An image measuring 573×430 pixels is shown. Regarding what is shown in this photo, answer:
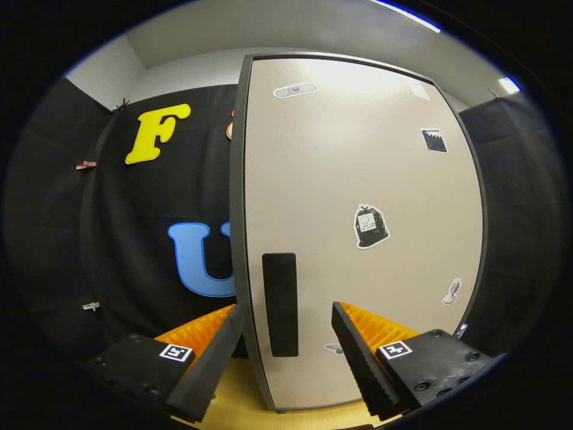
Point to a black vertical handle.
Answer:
[280, 304]

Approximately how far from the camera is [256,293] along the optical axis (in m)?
0.189

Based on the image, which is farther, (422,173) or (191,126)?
(191,126)

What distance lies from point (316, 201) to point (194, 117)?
766mm

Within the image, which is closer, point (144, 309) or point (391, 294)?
point (391, 294)

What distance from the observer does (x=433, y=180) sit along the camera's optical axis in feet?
0.641

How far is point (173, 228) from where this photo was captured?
1.968 feet

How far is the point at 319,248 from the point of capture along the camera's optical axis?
19.5 cm

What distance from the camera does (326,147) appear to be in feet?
0.662

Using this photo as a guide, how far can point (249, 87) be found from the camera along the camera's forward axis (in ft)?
0.695

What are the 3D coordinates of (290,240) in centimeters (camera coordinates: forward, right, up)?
(19.5, 0.4, -2.9)

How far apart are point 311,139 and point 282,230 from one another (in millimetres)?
120

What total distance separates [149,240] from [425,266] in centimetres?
77.3

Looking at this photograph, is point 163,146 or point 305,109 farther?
point 163,146

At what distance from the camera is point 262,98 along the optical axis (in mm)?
209

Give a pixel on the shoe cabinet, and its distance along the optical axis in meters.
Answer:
[360, 180], 0.198 meters

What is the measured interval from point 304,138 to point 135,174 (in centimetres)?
73.6

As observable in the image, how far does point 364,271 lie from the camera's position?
19.2 centimetres

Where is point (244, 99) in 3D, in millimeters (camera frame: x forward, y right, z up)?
(208, -54, 172)
